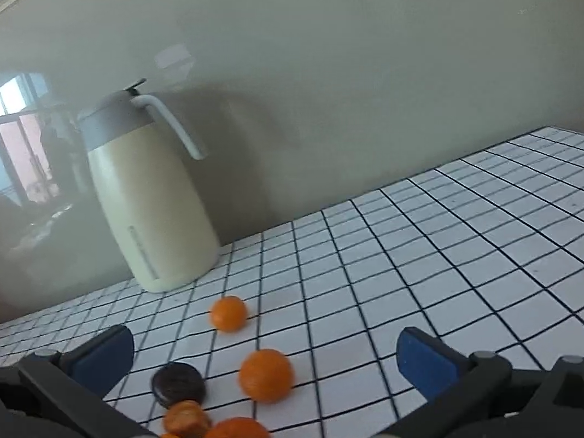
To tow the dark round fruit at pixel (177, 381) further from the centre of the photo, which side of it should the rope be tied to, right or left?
left

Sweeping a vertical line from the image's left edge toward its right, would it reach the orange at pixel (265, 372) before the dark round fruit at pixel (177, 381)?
no

